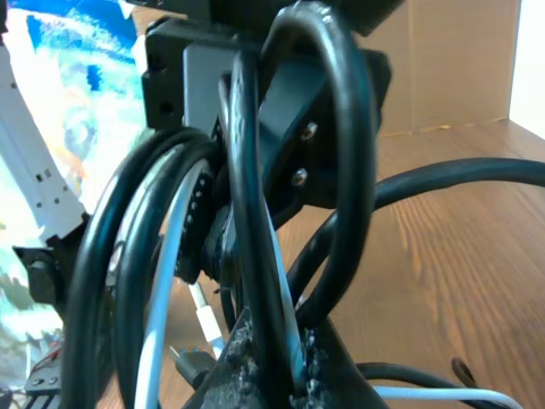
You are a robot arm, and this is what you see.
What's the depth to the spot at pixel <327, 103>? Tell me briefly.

That's 12.7 centimetres.

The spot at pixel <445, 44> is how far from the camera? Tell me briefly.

It's roughly 79.5 centimetres from the lens.

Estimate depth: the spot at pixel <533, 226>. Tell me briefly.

Depth: 50.7 centimetres.

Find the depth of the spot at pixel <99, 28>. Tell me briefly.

Looks like 85.1 centimetres.

